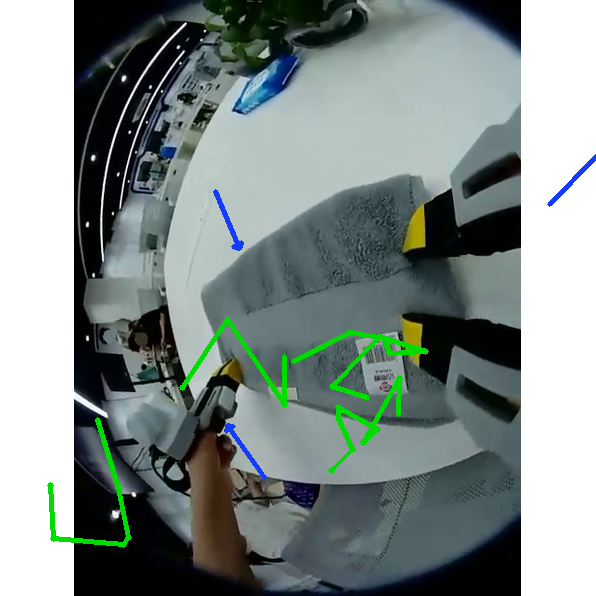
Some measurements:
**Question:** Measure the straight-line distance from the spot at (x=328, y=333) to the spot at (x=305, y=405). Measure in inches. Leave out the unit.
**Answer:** 4.0

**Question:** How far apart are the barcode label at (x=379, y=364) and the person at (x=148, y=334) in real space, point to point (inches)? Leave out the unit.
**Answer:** 90.5

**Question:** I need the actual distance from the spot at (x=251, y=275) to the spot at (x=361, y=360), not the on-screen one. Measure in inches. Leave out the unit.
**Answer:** 5.5

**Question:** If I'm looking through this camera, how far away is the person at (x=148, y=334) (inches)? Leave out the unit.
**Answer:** 59.3

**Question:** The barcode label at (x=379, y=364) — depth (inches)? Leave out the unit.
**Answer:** 4.8

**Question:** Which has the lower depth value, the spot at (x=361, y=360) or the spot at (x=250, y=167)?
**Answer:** spot at (x=361, y=360)

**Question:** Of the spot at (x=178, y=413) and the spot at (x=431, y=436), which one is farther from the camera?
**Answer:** spot at (x=178, y=413)

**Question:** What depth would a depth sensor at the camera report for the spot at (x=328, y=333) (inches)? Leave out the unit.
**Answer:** 5.9

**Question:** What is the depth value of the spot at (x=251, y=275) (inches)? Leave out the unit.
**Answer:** 8.0

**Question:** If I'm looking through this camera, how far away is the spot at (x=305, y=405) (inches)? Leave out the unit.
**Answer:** 7.4

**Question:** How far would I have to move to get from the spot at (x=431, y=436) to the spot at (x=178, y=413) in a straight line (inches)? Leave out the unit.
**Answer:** 9.2

